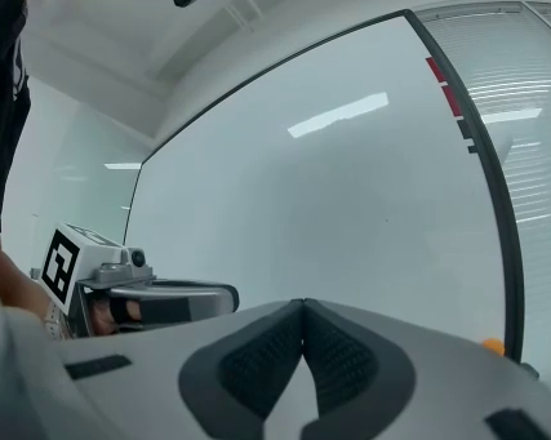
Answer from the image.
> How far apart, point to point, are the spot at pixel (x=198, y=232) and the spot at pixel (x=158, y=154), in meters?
0.556
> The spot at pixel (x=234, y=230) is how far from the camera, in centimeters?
34.9
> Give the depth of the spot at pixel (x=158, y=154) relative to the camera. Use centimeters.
75.1
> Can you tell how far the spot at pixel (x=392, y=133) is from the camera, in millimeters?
203
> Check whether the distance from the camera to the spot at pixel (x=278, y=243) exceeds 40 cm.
No
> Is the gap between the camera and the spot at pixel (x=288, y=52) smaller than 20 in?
No
